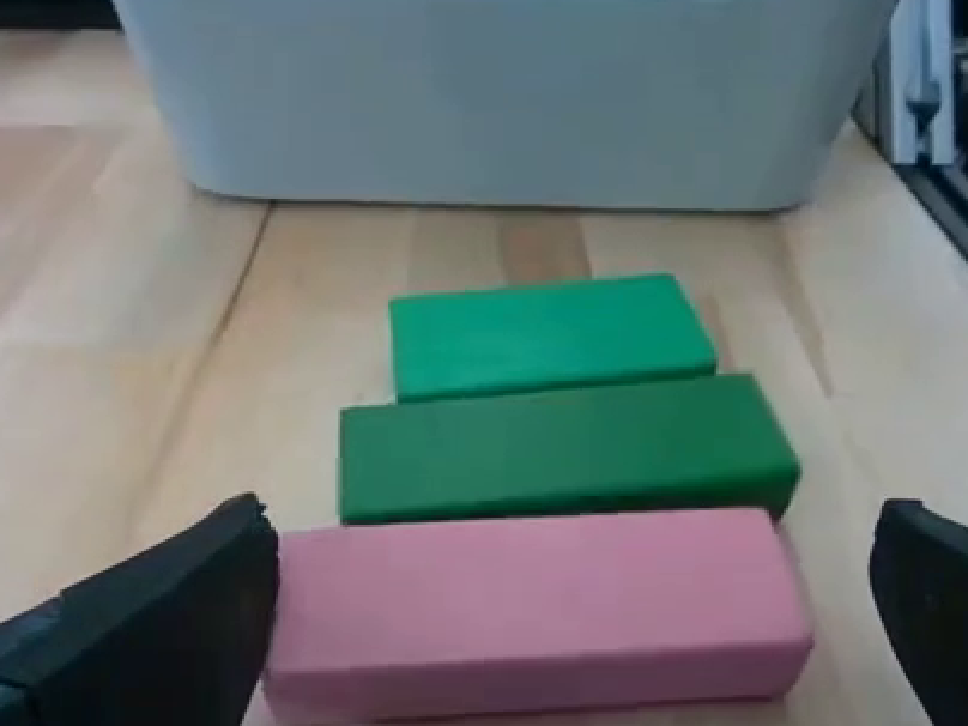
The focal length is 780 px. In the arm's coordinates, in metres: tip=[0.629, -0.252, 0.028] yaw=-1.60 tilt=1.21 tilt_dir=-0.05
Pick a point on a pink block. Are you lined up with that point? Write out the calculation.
Pink block: pixel (533, 609)
Going straight down, the gripper lands at: (577, 557)
Offset right in the image ≈ -0.007 m
Offset up in the image ≈ -0.008 m
Image right, in the arm's axes = (cos(yaw), sin(yaw)) = (cos(-1.60), sin(-1.60)) = (-0.029, -1.000)
Image up, in the arm's axes = (-sin(yaw), cos(yaw)) = (1.000, -0.029)
Move = offset right × image right + offset up × image up = -0.007 × (-0.029, -1.000) + (-0.008) × (1.000, -0.029) = (-0.008, 0.007) m
Target = tip + move = (0.629, -0.252) + (-0.008, 0.007) = (0.621, -0.245) m
Distance to move = √((-0.008)² + 0.007²) = 0.011 m
Lined up (within 0.02 m)? 0.011 < 0.02, so yes
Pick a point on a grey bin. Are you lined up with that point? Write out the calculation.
Grey bin: pixel (504, 68)
Going straight down, the gripper lands at: (577, 557)
Offset right in the image ≈ -0.013 m
Offset up in the image ≈ 0.113 m
Image right, in the arm's axes = (cos(yaw), sin(yaw)) = (cos(-1.60), sin(-1.60)) = (-0.029, -1.000)
Image up, in the arm's axes = (-sin(yaw), cos(yaw)) = (1.000, -0.029)
Move = offset right × image right + offset up × image up = -0.013 × (-0.029, -1.000) + 0.113 × (1.000, -0.029) = (0.113, 0.010) m
Target = tip + move = (0.629, -0.252) + (0.113, 0.010) = (0.742, -0.242) m
Distance to move = √(0.113² + 0.010²) = 0.113 m
Lined up (within 0.02 m)? 0.113 ≥ 0.02, so no
